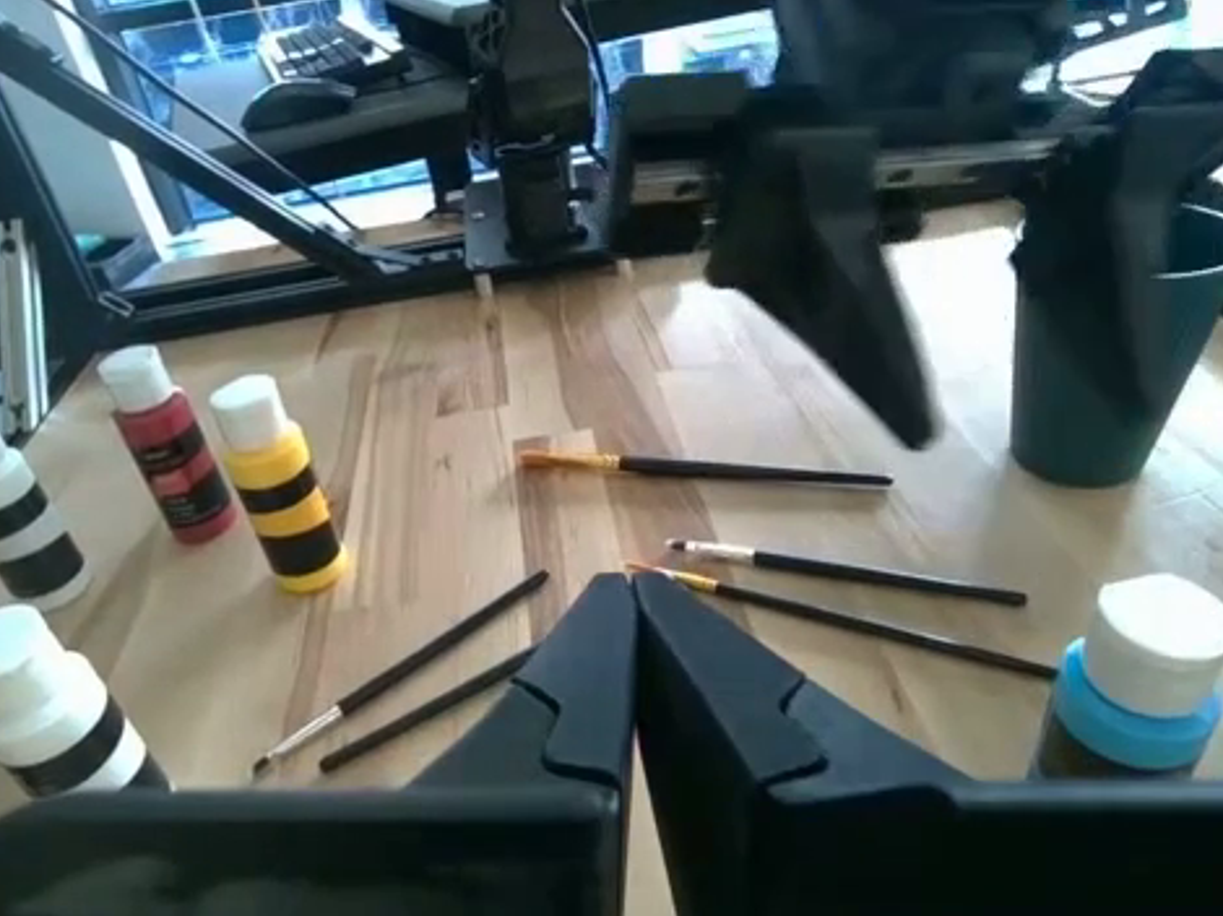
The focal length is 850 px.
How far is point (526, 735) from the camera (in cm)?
6.4
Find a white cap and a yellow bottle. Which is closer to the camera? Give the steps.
White cap: at (1161, 628), depth ≈ 18.7 cm
Yellow bottle: at (266, 446), depth ≈ 34.5 cm
Comparison: 18.7 < 34.5
Answer: white cap
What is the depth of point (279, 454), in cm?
34.9
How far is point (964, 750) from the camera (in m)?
0.278
